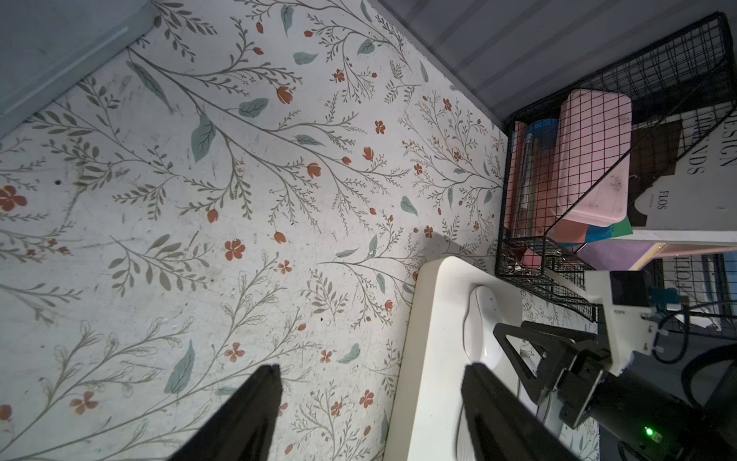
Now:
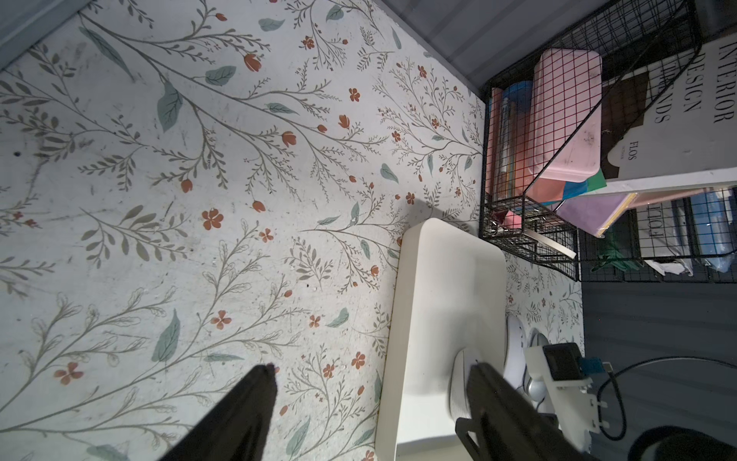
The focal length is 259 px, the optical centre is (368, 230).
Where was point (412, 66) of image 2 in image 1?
[438, 99]
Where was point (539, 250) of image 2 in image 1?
[556, 291]
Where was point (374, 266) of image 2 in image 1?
[389, 301]
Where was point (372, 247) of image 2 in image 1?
[387, 281]
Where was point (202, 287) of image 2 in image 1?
[218, 318]
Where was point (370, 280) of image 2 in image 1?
[384, 315]
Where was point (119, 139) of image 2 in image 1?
[153, 169]
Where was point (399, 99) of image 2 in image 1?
[423, 132]
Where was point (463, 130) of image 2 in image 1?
[484, 163]
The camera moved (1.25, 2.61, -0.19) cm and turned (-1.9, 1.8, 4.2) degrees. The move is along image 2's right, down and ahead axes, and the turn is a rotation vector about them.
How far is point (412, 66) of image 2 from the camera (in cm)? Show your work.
Same point in image 1: (438, 99)
Lens distortion: small, but non-square pixels can throw off triangulation
Estimated depth ~ 39.1 cm
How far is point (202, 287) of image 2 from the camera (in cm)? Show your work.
Same point in image 1: (218, 318)
Lens distortion: small
With the camera's turn undone = (218, 318) rotated by (1.9, -1.8, -4.2) degrees = (215, 321)
Shift in y = 321 - 287 = 34 px
Pixels from centre = 321 - 230 = 91 px
Depth = (focal length * move down - pixels from centre * move ahead) / shift = (259 * 2.61 - 91 * (-0.19)) / 34 = (675.99 - (-17.29)) / 34 = 693.28 / 34 = 20.4 cm
